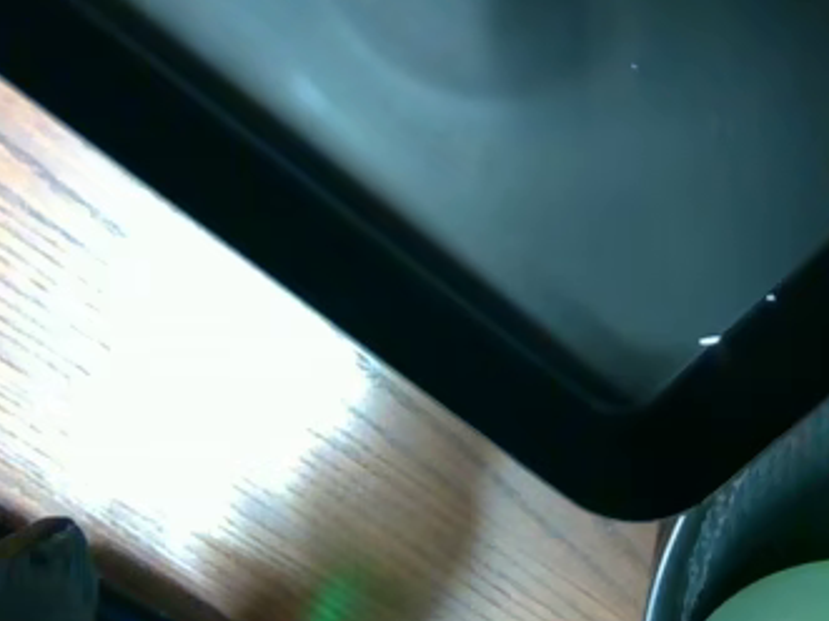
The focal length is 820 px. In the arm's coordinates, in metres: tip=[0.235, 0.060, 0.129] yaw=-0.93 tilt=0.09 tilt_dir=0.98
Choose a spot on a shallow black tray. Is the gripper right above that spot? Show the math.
Shallow black tray: at (634, 446)
Spot straight below the gripper: (491, 208)
Error right in the picture ≈ 0.044 m
Error up in the picture ≈ -0.069 m
Picture right, in the arm's axes = (cos(yaw), sin(yaw)) = (cos(-0.93), sin(-0.93)) = (0.598, -0.802)
Picture up, in the arm's axes = (-sin(yaw), cos(yaw)) = (0.802, 0.598)
Move = error right × picture right + error up × picture up = 0.044 × (0.598, -0.802) + (-0.069) × (0.802, 0.598) = (-0.029, -0.077) m
Goal = tip + move = (0.235, 0.060) + (-0.029, -0.077) = (0.206, -0.017) m
Distance to move = √((-0.029)² + (-0.077)²) = 0.082 m
Lined up (within 0.02 m)? 0.082 ≥ 0.02, so no
